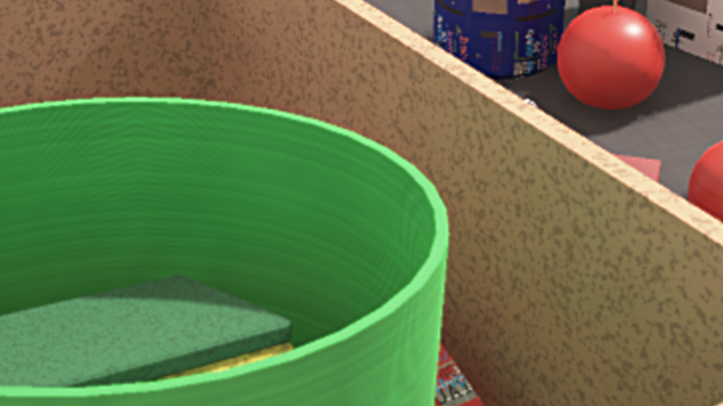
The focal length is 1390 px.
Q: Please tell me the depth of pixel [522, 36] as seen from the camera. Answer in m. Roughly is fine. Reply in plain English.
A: About 0.86 m.
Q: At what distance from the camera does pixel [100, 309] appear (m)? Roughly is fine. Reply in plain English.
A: Somewhere near 0.41 m.
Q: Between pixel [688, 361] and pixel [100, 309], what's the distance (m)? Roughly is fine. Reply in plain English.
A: About 0.18 m, straight-line.
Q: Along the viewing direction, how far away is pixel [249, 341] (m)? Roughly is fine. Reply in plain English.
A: 0.38 m.
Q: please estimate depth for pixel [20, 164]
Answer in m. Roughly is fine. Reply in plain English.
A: Depth: 0.43 m.
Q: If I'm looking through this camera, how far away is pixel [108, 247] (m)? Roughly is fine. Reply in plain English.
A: About 0.45 m.
